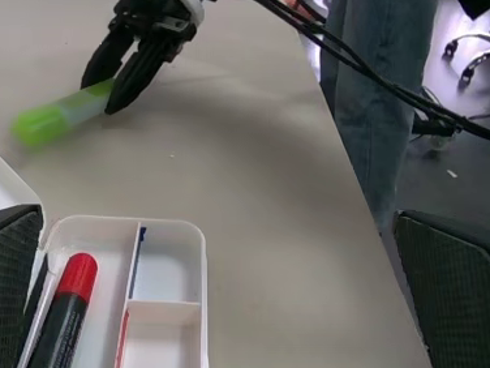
Operator: how big is the lime-green stubby highlighter lengthwise
Round it.
Robot: The true length of the lime-green stubby highlighter, not its pixel size, is 3 inches.
Operator: Does the lime-green stubby highlighter fit in 2 inches of space side to side? (yes/no)
Robot: Yes
Operator: How far apart are the red cap @ (82, 268) and the lime-green stubby highlighter @ (38, 125) in real space, point to point? Round it.
Robot: A straight line from the red cap @ (82, 268) to the lime-green stubby highlighter @ (38, 125) would be 6 inches long.
Operator: Out of the lime-green stubby highlighter and the red cap @ (82, 268), which is closer in?
Robot: Looking at the lime-green stubby highlighter and the red cap @ (82, 268), the camera sits closer to the red cap.
